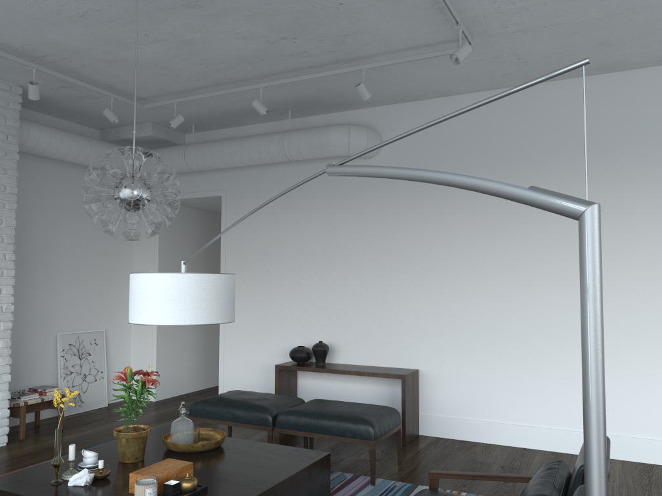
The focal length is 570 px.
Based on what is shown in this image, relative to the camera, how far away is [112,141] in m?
6.71

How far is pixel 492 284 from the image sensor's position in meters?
5.21

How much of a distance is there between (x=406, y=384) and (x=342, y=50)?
2.89 m

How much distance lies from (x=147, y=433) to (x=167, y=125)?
416 cm

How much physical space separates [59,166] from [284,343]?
10.2 feet

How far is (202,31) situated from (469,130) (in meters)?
2.60

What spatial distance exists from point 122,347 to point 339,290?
2.95 meters

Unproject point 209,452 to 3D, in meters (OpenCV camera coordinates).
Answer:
(-0.74, 1.24, 3.47)

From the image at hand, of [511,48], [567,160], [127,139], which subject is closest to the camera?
[511,48]

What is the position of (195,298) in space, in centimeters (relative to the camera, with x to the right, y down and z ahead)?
(-52, 20, 222)

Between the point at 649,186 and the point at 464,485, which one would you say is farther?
the point at 649,186

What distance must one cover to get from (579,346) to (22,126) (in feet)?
17.7

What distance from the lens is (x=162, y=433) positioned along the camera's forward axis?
391 cm

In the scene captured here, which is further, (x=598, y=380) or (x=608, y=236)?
(x=608, y=236)

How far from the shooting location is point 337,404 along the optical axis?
4.51 m

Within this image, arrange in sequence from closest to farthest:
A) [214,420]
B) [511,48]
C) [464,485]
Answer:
[464,485]
[511,48]
[214,420]

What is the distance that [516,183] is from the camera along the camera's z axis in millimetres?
5165

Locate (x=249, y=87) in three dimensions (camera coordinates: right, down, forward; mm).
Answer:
(-723, -1420, 5067)

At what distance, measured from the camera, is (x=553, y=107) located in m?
5.06

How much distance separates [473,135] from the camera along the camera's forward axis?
536 centimetres

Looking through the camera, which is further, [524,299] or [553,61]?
[524,299]

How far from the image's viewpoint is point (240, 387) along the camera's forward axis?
6.37 metres

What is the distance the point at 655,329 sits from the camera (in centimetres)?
462
